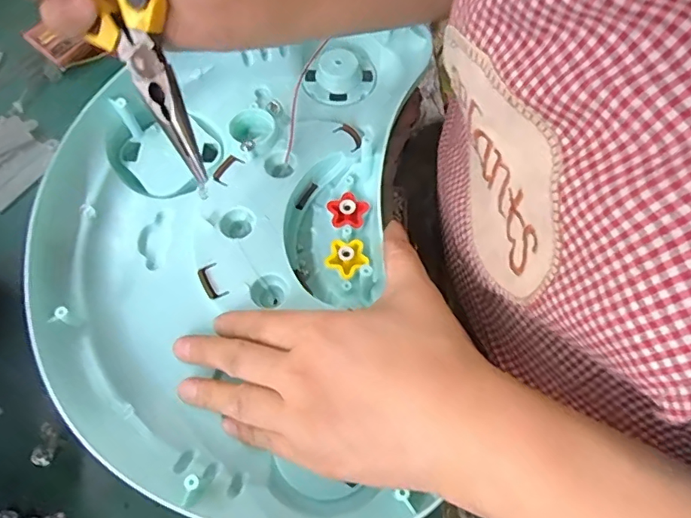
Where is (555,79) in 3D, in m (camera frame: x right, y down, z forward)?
(0.070, -0.060, 0.170)

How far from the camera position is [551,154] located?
0.187m

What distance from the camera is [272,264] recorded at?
30.2 cm

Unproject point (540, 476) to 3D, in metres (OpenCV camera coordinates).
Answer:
(0.068, 0.076, 0.176)

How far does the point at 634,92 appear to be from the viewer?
146 mm

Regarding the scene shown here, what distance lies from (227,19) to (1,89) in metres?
0.293

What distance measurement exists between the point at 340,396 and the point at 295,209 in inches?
6.33

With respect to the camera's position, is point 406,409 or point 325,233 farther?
point 325,233

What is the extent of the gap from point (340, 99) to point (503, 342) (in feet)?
0.657

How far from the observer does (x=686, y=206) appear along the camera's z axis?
135mm

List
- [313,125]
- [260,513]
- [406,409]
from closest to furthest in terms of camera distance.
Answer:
[406,409]
[260,513]
[313,125]

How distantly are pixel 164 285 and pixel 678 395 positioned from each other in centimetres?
25.4

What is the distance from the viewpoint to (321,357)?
220mm

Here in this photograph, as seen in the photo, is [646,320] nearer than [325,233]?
Yes

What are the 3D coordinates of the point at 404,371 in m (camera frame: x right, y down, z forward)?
(0.024, 0.045, 0.205)

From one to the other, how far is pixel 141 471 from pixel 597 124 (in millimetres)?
236

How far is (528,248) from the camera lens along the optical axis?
0.690 feet

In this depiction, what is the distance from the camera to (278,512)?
0.226 meters

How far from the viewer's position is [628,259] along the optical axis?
0.503 ft

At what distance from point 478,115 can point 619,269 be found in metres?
0.097

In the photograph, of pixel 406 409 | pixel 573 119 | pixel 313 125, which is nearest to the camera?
pixel 573 119

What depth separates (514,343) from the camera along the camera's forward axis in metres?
0.273

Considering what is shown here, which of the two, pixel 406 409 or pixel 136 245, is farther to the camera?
pixel 136 245
